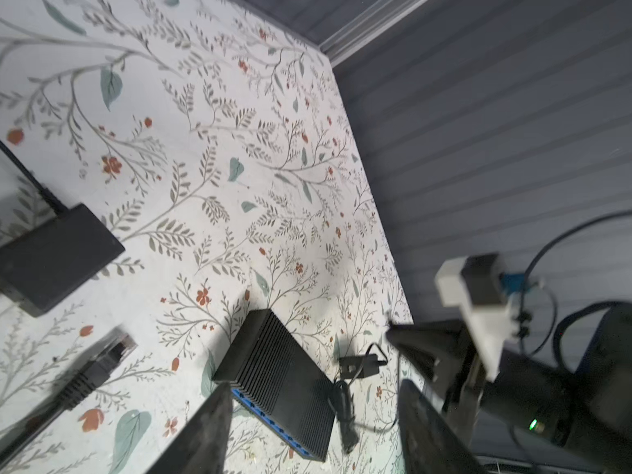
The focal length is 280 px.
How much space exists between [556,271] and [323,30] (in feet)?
2.110

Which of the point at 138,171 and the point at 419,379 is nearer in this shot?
the point at 138,171

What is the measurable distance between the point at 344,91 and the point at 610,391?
0.636 metres

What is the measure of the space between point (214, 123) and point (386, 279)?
0.430 meters

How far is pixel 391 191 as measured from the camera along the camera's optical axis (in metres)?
0.649

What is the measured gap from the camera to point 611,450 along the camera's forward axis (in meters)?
0.198

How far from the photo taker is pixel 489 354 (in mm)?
230

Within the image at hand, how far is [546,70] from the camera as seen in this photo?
47.4 centimetres

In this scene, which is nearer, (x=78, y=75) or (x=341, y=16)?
(x=78, y=75)

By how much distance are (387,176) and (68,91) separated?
0.568m

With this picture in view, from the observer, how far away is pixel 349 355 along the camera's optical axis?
0.381m

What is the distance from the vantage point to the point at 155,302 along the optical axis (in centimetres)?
20.1

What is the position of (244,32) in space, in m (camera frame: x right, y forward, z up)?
(-0.095, 0.368, 0.254)

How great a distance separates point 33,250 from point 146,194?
0.282ft

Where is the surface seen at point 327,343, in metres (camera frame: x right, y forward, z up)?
(0.014, 0.361, -0.131)

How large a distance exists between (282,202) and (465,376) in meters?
0.259

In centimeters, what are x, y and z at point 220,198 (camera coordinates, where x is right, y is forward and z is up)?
(-9.4, 27.2, 3.6)

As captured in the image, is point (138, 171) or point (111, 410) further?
point (138, 171)

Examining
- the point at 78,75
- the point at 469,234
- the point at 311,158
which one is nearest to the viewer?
the point at 78,75

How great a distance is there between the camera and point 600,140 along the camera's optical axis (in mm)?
463

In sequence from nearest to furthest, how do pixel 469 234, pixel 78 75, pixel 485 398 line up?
1. pixel 78 75
2. pixel 485 398
3. pixel 469 234

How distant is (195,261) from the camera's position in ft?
0.771

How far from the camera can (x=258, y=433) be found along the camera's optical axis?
9.71 inches
